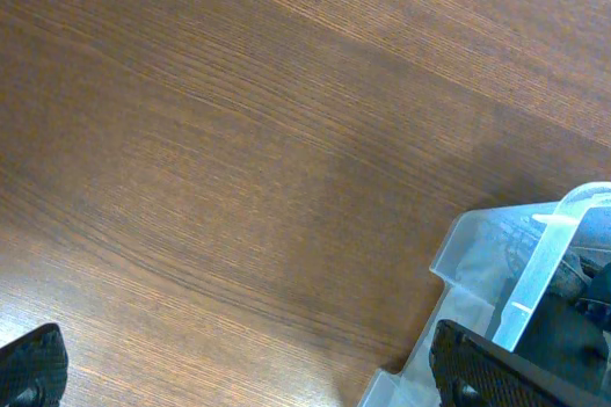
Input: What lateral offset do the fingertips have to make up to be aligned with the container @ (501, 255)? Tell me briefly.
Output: Roughly 19 cm right for the container @ (501, 255).
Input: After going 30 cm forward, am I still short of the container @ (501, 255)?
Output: No.
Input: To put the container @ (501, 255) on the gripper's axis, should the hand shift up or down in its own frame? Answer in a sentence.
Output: Go down.
